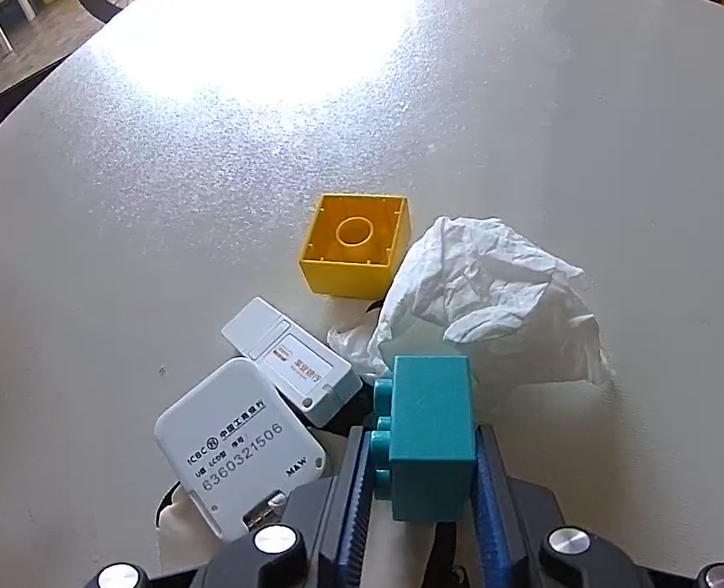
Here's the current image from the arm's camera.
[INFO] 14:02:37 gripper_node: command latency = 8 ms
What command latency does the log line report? 8 ms
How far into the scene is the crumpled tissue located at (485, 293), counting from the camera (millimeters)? 141
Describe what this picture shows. A gripper holds a teal toy block above a pale table, where a yellow toy brick, a crumpled white tissue and two white USB-like devices are lying.
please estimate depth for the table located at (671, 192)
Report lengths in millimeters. 189
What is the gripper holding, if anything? The gripper is holding a teal toy block between its jaws.
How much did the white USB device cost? I can't tell what it cost from the photo.
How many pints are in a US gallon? Eight pints
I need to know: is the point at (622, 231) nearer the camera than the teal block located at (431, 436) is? no
